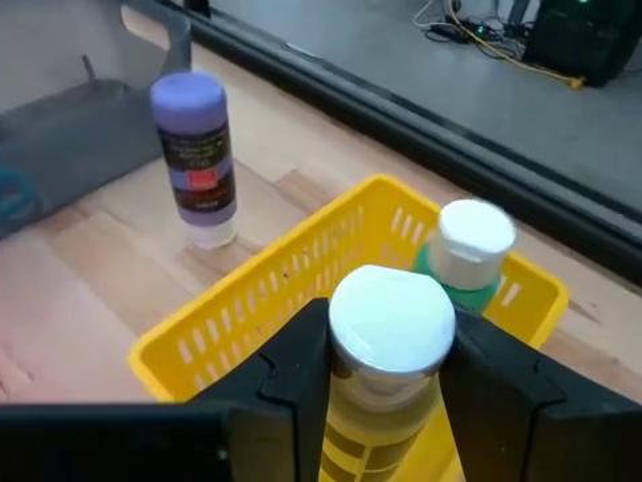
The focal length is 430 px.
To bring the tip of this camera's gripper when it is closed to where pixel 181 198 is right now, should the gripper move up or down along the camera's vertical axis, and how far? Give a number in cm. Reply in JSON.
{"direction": "up", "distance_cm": 4.1}

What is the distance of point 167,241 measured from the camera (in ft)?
0.888

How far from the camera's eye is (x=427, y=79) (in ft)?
7.461

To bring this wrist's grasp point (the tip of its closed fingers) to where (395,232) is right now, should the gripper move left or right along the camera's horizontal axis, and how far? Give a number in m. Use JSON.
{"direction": "right", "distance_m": 0.025}

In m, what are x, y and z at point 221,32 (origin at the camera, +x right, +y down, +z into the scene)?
(-0.098, -0.206, 0.436)

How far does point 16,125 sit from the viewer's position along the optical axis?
1.099 feet

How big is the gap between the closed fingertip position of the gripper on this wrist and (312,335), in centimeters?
3.1

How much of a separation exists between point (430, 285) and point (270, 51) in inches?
14.48

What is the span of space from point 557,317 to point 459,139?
1.876 meters

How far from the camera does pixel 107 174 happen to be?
29.4cm

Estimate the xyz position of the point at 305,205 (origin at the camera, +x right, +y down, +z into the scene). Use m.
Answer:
(-0.010, -0.024, 0.300)

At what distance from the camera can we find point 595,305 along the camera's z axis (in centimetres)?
25.5

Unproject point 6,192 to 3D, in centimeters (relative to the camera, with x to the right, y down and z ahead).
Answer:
(-17.3, -2.7, 24.7)

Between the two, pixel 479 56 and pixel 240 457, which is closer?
pixel 240 457

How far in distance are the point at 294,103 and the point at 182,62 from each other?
0.116m

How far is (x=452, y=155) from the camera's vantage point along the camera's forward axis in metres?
0.322

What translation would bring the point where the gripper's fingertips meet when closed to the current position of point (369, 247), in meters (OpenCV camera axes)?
(0.012, -0.016, 0.143)

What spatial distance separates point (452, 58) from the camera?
8.061 feet

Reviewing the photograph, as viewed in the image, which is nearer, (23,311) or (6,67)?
(23,311)

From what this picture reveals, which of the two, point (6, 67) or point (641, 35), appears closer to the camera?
point (6, 67)

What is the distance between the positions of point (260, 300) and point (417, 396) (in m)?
0.116

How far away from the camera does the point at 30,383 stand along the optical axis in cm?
20.9

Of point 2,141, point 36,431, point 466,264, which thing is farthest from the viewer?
point 2,141

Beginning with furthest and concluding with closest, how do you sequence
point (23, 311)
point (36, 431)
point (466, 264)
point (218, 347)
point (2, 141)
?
point (2, 141)
point (23, 311)
point (218, 347)
point (466, 264)
point (36, 431)

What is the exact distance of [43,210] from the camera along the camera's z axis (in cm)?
27.3

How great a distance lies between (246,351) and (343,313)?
12.8 centimetres

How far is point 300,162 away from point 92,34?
7.88 inches
